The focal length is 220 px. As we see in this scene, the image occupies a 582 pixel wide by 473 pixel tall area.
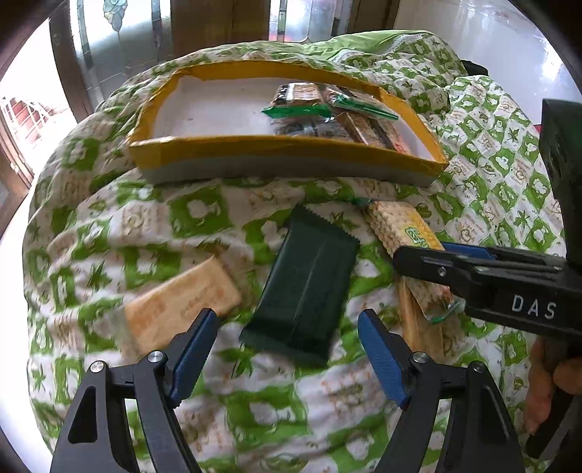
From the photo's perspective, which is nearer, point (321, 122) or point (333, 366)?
point (333, 366)

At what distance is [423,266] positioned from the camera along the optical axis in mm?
105

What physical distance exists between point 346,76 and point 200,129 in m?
0.218

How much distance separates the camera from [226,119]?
0.201 m

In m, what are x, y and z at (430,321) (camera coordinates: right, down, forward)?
(0.100, 0.050, 0.128)

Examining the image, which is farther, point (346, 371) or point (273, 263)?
point (273, 263)

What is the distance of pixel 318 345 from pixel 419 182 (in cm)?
18.9

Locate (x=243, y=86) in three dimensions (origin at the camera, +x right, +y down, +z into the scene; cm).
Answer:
(-5.8, -21.5, 23.0)

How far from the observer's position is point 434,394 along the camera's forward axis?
0.163ft

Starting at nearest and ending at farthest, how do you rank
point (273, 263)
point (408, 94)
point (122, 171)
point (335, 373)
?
1. point (335, 373)
2. point (273, 263)
3. point (122, 171)
4. point (408, 94)

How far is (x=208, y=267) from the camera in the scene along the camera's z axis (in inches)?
5.13

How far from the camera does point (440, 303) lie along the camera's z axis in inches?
4.34

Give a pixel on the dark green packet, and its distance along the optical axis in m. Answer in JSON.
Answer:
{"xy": [307, 291], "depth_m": 0.128}

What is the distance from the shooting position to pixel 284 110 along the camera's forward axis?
0.168m

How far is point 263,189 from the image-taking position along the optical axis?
0.502ft

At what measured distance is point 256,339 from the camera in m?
0.117

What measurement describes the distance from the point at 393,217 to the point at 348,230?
0.112 ft

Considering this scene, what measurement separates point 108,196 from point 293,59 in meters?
0.300
